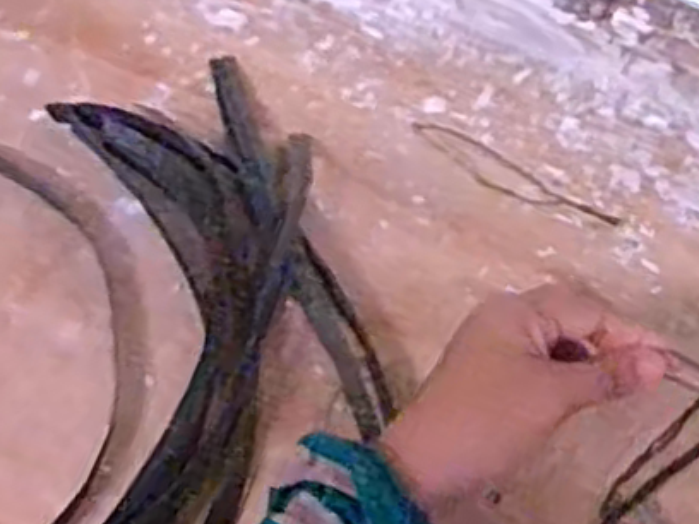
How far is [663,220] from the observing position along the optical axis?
0.587 m

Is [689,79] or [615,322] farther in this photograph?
[689,79]

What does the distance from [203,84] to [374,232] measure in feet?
0.470

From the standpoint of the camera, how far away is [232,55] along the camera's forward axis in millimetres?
663

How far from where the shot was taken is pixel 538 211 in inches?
23.33

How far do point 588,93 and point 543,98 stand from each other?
26mm

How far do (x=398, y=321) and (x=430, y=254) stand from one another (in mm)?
45

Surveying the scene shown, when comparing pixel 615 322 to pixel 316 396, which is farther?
pixel 316 396

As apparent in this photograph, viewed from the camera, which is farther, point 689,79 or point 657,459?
point 689,79

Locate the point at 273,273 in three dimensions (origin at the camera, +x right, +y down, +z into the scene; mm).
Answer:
(-37, 5, 549)

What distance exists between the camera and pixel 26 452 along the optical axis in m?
0.505

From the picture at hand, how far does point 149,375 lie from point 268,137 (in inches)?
6.15

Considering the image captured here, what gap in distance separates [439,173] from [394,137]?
0.117 feet

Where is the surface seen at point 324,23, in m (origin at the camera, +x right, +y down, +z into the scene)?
(-0.015, -0.142, 0.677)

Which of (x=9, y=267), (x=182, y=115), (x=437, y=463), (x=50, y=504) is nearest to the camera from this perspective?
(x=437, y=463)

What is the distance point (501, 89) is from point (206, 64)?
0.171 m

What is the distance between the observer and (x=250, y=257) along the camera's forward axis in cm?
55.3

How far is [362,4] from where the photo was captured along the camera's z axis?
684mm

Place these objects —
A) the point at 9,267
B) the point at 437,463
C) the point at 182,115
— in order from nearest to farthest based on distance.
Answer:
the point at 437,463
the point at 9,267
the point at 182,115

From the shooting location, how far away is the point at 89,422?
1.695ft

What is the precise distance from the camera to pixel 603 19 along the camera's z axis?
680 mm

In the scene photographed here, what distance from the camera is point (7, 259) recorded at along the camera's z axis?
1.877ft

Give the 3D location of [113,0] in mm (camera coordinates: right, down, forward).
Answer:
(-140, -156, 684)
